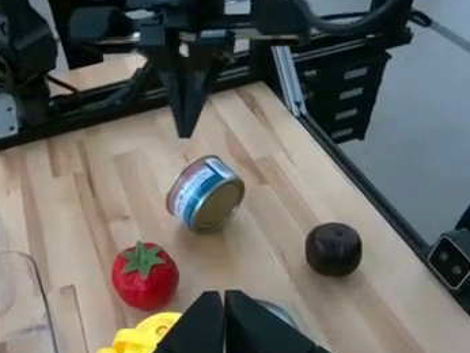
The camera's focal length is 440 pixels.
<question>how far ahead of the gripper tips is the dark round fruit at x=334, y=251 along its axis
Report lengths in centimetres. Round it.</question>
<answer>approximately 30 cm</answer>
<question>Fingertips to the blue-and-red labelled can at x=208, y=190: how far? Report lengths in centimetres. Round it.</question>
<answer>approximately 36 cm</answer>
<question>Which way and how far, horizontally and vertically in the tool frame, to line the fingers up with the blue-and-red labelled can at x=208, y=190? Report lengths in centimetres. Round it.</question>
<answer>right 2 cm / down 6 cm</answer>
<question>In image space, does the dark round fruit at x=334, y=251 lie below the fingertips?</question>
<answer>no</answer>
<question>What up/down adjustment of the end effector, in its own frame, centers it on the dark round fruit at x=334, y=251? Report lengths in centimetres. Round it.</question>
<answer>down 11 cm</answer>
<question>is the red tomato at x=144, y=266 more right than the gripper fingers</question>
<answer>no</answer>
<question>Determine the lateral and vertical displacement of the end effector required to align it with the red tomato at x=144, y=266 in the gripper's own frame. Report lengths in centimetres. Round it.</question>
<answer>left 5 cm / down 12 cm</answer>
